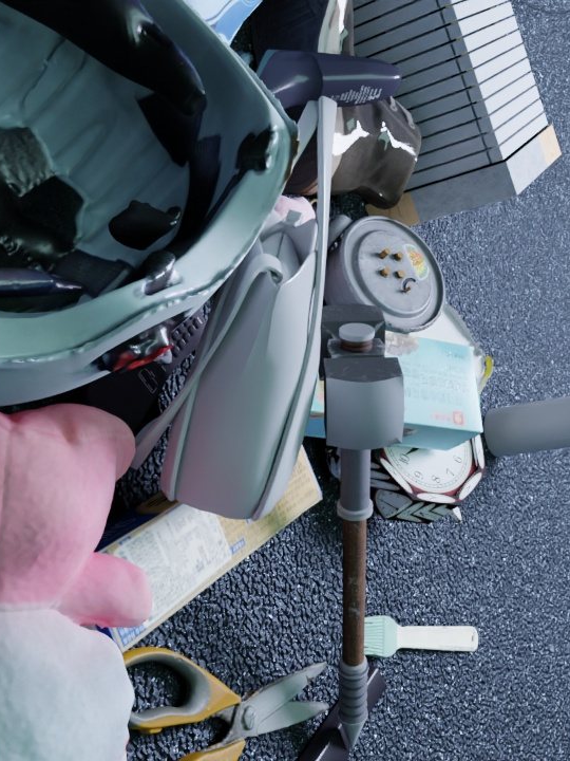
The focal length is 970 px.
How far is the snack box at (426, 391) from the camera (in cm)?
73.1
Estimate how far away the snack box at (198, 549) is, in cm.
59.0
